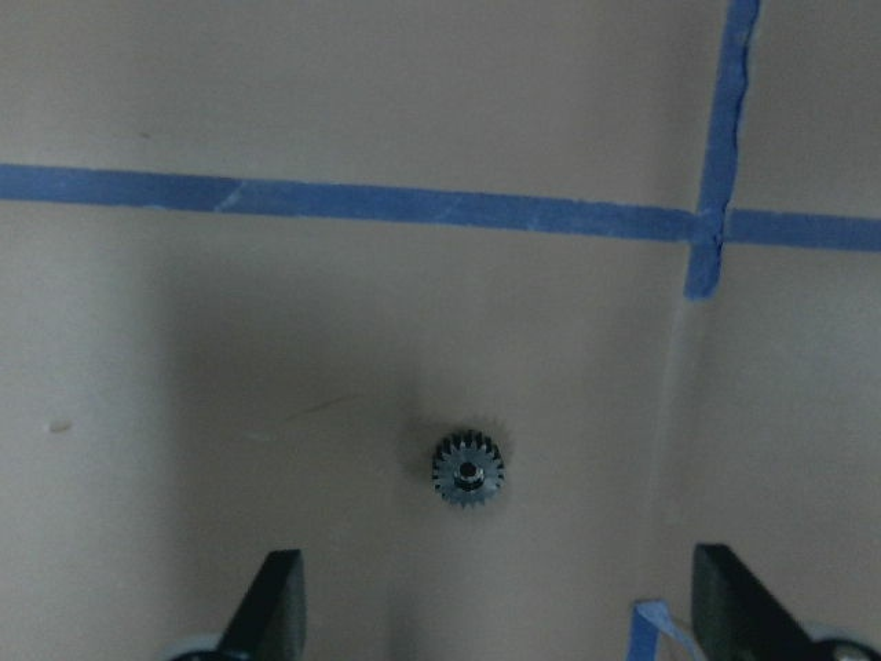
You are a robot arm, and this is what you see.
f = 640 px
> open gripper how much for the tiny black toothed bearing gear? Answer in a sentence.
I'd put it at 2 centimeters.
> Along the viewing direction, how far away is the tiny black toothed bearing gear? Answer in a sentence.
It's 19 centimeters away.
